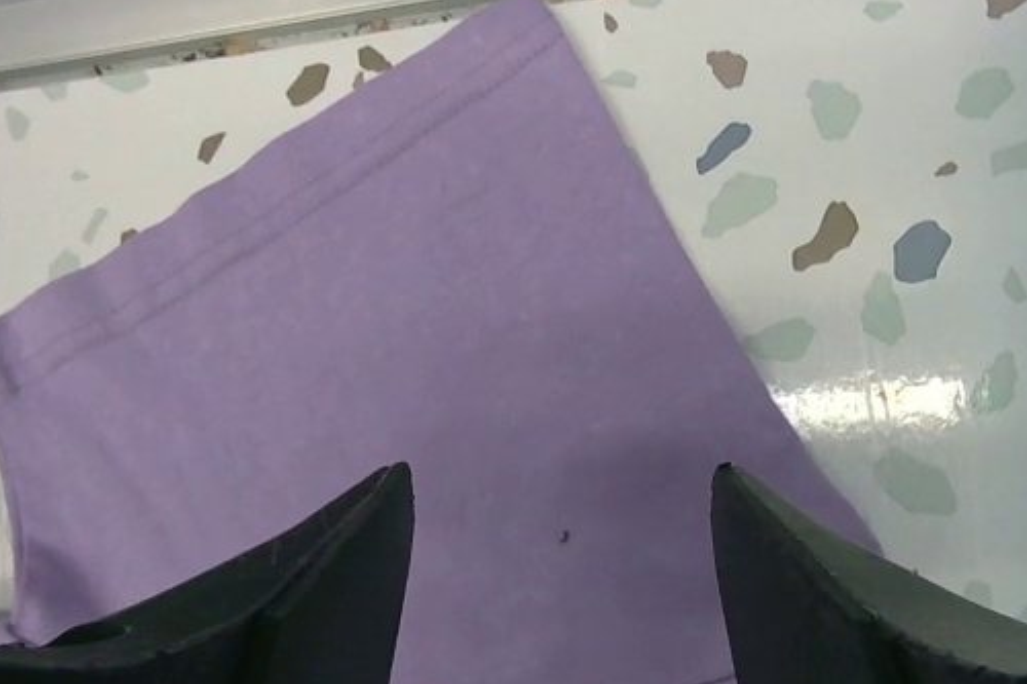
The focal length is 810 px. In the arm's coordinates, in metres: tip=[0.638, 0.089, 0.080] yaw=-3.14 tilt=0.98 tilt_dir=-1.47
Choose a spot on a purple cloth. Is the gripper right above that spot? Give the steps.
Purple cloth: pixel (442, 280)
Where the gripper would land: (593, 482)
Offset right in the picture ≈ -0.038 m
Offset up in the picture ≈ 0.052 m
Picture right, in the arm's axes = (cos(yaw), sin(yaw)) = (cos(-3.14), sin(-3.14)) = (-1.000, -0.002)
Picture up, in the arm's axes = (-sin(yaw), cos(yaw)) = (0.002, -1.000)
Move = offset right × picture right + offset up × picture up = -0.038 × (-1.000, -0.002) + 0.052 × (0.002, -1.000) = (0.038, -0.052) m
Goal = tip + move = (0.638, 0.089) + (0.038, -0.052) = (0.676, 0.037) m
Distance to move = √(0.038² + (-0.052)²) = 0.064 m
Lined up (within 0.02 m)? 0.064 ≥ 0.02, so no
